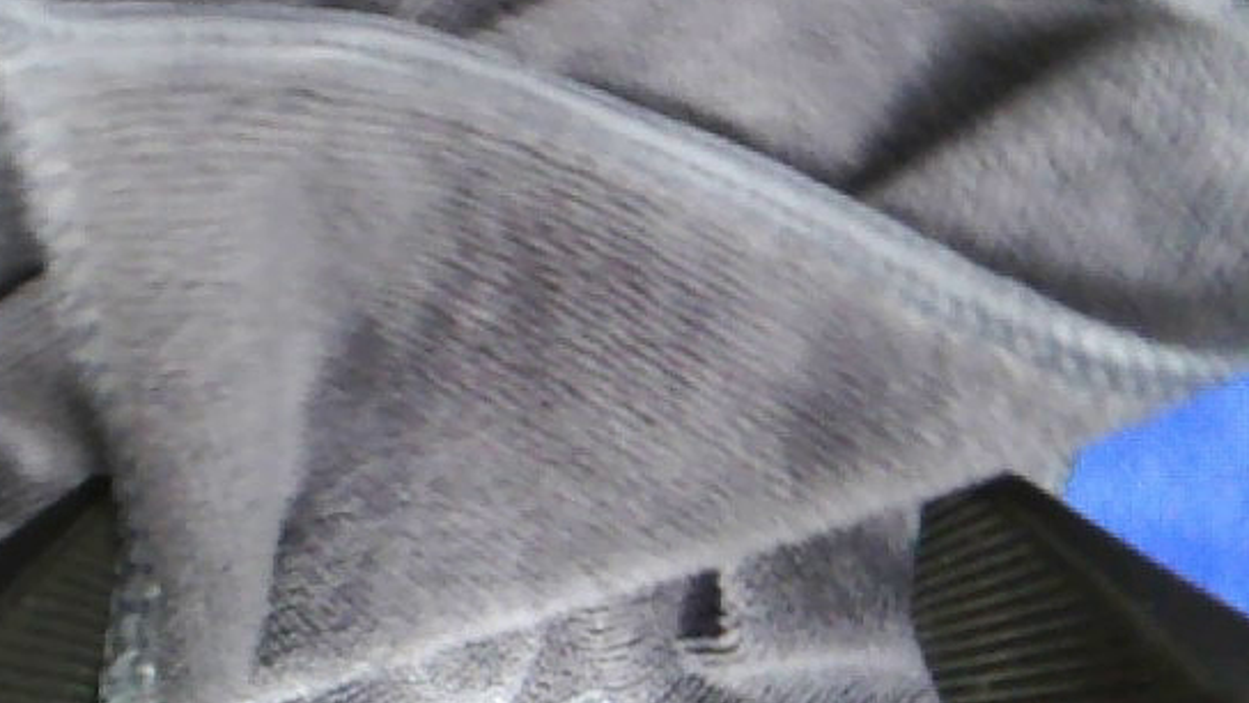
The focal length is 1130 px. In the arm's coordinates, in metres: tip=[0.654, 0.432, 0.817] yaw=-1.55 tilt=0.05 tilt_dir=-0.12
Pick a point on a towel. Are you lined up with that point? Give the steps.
Towel: pixel (490, 322)
Going straight down, the gripper lands at: (529, 547)
Offset right in the picture ≈ -0.004 m
Offset up in the picture ≈ 0.028 m
Picture right, in the arm's axes = (cos(yaw), sin(yaw)) = (cos(-1.55), sin(-1.55)) = (0.021, -1.000)
Picture up, in the arm's axes = (-sin(yaw), cos(yaw)) = (1.000, 0.021)
Move = offset right × picture right + offset up × picture up = -0.004 × (0.021, -1.000) + 0.028 × (1.000, 0.021) = (0.028, 0.005) m
New position = tip + move = (0.654, 0.432) + (0.028, 0.005) = (0.682, 0.437) m
Length of the move = √(0.028² + 0.005²) = 0.028 m
Lined up (within 0.02 m)? 0.028 ≥ 0.02, so no
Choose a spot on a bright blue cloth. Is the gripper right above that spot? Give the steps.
Bright blue cloth: pixel (1178, 481)
Going straight down, the gripper lands at: (529, 547)
Offset right in the picture ≈ 0.085 m
Offset up in the picture ≈ -0.005 m, ignoring height (the point only appears above the landing spot because of the viewpoint)
Picture right, in the arm's axes = (cos(yaw), sin(yaw)) = (cos(-1.55), sin(-1.55)) = (0.021, -1.000)
Picture up, in the arm's axes = (-sin(yaw), cos(yaw)) = (1.000, 0.021)
Move = offset right × picture right + offset up × picture up = 0.085 × (0.021, -1.000) + (-0.005) × (1.000, 0.021) = (-0.003, -0.085) m
New position = tip + move = (0.654, 0.432) + (-0.003, -0.085) = (0.651, 0.347) m
Length of the move = √((-0.003)² + (-0.085)²) = 0.085 m
Lined up (within 0.02 m)? 0.085 ≥ 0.02, so no
